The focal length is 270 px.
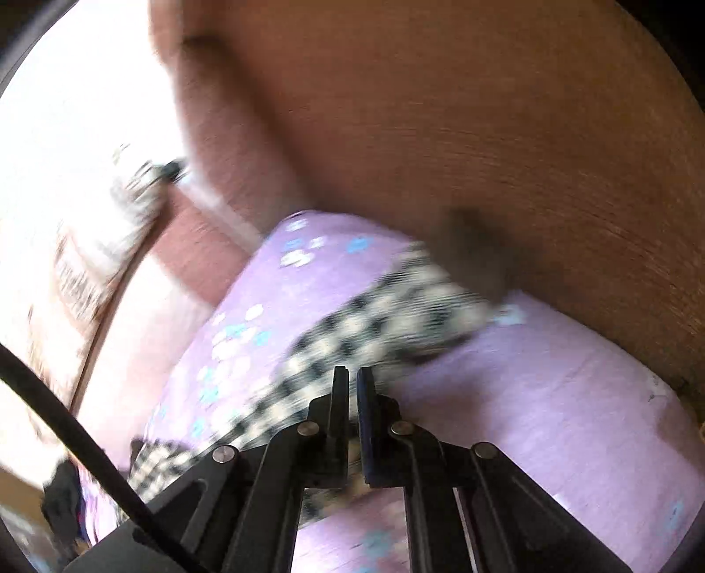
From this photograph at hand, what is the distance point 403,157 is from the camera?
7.83 inches

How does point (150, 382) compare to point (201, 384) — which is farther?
point (150, 382)

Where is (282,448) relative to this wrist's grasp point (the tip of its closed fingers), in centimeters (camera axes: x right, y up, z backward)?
(-1.9, -0.4, 6.4)

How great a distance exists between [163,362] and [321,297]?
1.089 ft

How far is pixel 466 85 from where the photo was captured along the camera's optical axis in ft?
0.351

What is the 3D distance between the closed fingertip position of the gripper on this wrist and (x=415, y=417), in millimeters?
67

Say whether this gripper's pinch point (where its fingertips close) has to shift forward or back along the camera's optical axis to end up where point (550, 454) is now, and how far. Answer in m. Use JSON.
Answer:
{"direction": "back", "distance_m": 0.026}

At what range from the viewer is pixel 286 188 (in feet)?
1.251

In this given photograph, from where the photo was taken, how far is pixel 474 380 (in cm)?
15.4

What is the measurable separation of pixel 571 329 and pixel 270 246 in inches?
15.20

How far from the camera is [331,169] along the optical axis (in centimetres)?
29.9

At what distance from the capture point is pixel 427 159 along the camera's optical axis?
0.181 meters

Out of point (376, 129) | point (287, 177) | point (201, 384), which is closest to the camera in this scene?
point (376, 129)

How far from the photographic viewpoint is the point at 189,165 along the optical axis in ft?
1.006

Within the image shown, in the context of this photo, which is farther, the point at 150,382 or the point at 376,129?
the point at 150,382

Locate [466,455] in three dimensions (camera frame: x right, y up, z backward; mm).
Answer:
(34, -44, -64)

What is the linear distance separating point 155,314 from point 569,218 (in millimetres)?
507

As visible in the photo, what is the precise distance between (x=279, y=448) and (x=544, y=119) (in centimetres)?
18.2

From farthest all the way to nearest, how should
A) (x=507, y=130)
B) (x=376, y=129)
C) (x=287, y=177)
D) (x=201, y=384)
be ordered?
1. (x=287, y=177)
2. (x=201, y=384)
3. (x=376, y=129)
4. (x=507, y=130)

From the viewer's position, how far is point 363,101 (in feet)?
0.585

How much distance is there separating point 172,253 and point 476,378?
1.382ft

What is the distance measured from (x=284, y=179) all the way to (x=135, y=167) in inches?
9.52

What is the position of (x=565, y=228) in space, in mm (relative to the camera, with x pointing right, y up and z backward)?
(134, 45, -122)

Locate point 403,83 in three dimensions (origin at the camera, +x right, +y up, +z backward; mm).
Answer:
(39, 149, -138)

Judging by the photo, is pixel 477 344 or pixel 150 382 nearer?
pixel 477 344

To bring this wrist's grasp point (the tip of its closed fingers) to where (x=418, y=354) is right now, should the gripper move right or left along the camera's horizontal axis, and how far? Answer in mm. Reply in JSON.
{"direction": "right", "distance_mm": 48}

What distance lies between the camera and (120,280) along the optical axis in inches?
12.66
